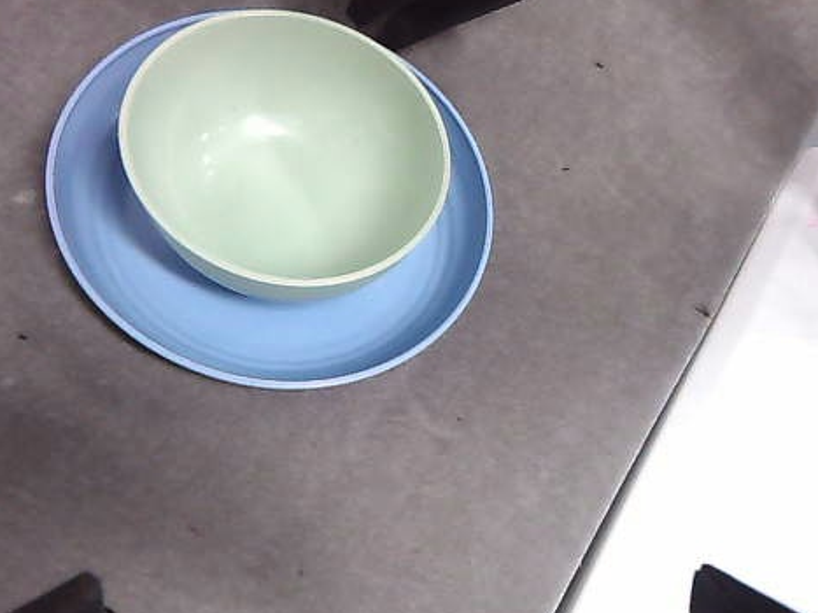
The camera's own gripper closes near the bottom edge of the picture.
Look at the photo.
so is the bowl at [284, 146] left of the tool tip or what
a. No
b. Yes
b
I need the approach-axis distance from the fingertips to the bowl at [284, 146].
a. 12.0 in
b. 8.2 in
a
